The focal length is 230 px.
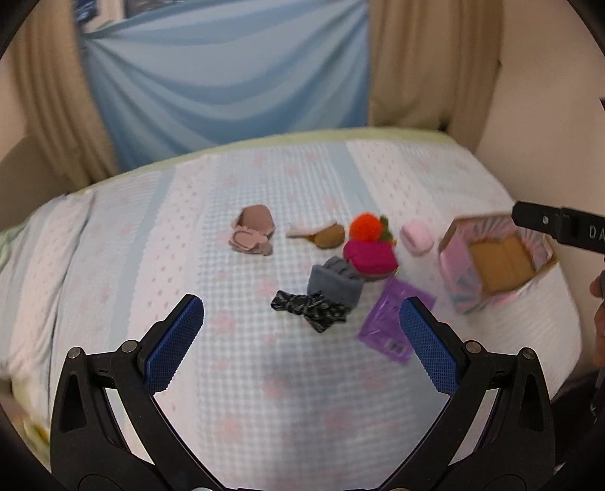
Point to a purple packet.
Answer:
[394,323]

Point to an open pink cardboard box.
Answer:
[498, 260]

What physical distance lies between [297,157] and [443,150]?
65.1 centimetres

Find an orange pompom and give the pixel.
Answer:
[365,225]

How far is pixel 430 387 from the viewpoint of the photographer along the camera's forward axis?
304 mm

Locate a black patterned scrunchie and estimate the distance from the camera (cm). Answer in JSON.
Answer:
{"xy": [309, 308], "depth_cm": 37.9}

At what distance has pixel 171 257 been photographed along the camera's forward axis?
1.722 ft

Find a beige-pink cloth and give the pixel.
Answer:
(252, 229)

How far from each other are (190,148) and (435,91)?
0.999 meters

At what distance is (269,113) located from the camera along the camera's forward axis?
0.810 meters

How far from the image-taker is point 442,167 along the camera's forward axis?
0.762 m

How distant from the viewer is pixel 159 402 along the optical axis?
28.3cm

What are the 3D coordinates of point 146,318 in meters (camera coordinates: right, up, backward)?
(-0.346, -0.178, -0.409)

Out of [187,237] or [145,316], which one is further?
[187,237]

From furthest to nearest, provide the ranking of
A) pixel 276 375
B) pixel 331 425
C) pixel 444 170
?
pixel 444 170 > pixel 276 375 > pixel 331 425

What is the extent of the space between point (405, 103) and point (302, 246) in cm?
62.8

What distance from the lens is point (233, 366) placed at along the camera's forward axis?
353 millimetres

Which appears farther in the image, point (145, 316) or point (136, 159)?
point (136, 159)

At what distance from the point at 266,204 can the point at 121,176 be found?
79.7cm

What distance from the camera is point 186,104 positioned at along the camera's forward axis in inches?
28.48

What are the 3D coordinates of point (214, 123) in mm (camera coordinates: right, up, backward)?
(-350, 463, -806)

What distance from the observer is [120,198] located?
708 mm

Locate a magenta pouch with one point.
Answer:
(371,257)
